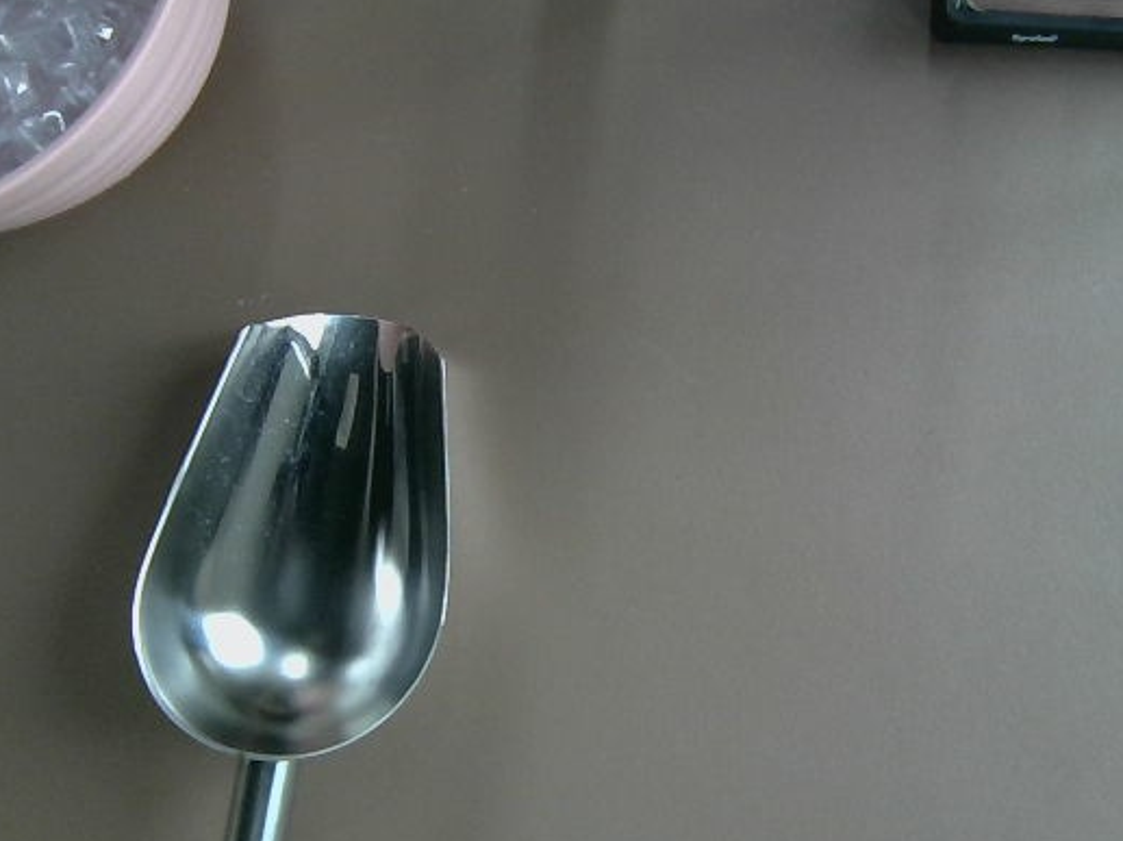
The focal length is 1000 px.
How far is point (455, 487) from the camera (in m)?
0.363
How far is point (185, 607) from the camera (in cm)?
32.8
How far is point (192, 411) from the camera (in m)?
0.362
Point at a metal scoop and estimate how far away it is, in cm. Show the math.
Pixel: (289, 596)
Edges: (140, 577), (413, 682)
Span in the image = √((413 - 140)² + (682 - 577)²) = 292 px
True span ≈ 9.5 cm
Distance from the camera = focal length · true span / span in the image = 1000 · 9.5 / 292 = 32.5 cm
